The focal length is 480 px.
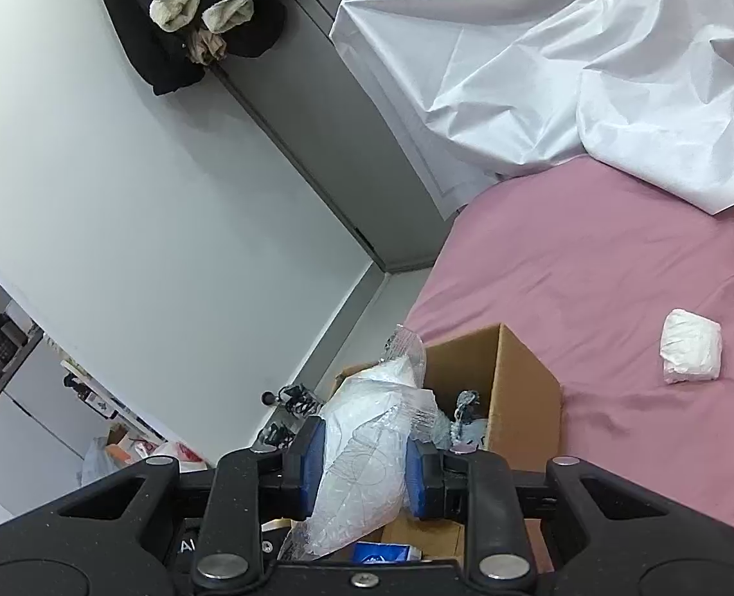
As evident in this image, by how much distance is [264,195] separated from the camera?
1.524m

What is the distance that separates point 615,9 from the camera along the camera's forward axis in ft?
1.747

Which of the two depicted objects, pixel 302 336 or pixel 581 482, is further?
pixel 302 336

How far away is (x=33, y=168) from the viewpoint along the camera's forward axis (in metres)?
1.046

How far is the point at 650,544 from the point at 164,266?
1395 millimetres

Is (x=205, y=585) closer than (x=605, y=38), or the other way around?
(x=205, y=585)

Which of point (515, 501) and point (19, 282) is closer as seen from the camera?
point (515, 501)

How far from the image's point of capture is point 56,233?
1095 millimetres

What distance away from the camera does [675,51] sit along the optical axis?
47.2 cm

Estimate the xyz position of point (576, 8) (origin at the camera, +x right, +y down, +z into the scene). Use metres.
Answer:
(0.338, -0.470, 0.617)

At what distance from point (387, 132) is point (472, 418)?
1137 mm

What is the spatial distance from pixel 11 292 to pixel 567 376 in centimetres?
131.0

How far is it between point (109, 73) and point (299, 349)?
1073 millimetres

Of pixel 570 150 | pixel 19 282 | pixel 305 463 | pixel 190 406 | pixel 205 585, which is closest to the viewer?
pixel 205 585

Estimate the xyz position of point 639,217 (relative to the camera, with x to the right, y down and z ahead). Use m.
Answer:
(0.260, -0.079, 0.402)

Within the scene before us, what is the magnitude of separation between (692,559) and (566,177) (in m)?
0.540

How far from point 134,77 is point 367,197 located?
0.860m

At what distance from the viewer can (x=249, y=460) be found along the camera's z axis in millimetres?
91

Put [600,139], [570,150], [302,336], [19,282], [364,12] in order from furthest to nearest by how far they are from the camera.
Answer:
[302,336], [19,282], [364,12], [570,150], [600,139]

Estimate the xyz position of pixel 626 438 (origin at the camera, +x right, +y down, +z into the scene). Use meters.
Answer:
(0.169, 0.090, 0.269)

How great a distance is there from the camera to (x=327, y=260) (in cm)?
165.8

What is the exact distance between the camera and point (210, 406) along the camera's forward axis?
1.336 meters

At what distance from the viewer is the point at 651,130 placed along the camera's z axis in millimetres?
453
